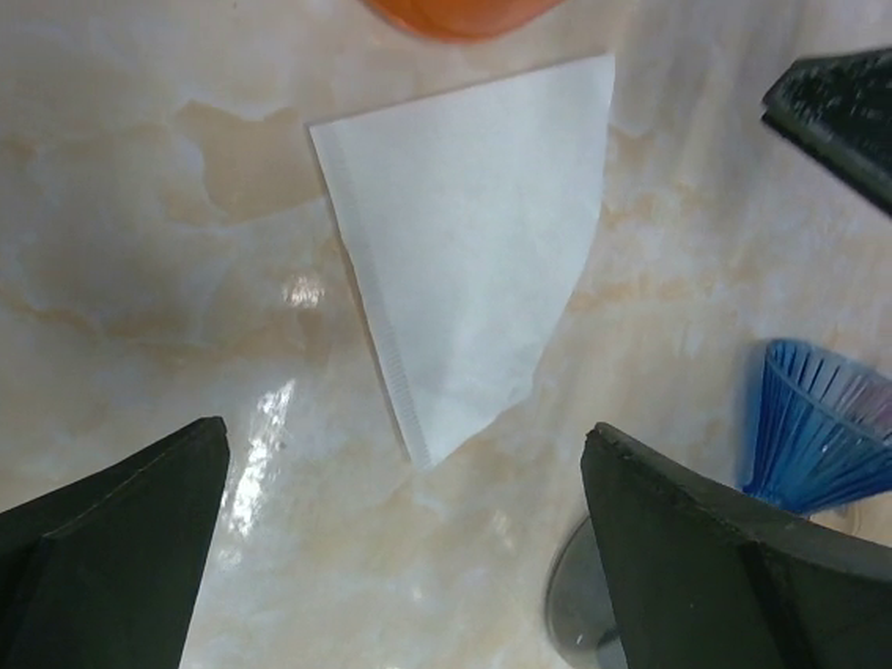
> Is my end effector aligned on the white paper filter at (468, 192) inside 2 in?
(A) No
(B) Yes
(B) Yes
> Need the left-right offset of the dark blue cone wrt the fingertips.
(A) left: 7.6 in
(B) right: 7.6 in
(B) right: 7.6 in
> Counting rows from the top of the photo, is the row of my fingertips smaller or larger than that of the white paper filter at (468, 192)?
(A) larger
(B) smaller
(A) larger
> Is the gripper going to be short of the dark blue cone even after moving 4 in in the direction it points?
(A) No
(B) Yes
(A) No
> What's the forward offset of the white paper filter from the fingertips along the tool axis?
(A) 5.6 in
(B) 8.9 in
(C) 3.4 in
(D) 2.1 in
(C) 3.4 in
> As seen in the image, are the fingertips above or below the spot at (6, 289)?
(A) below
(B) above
(A) below
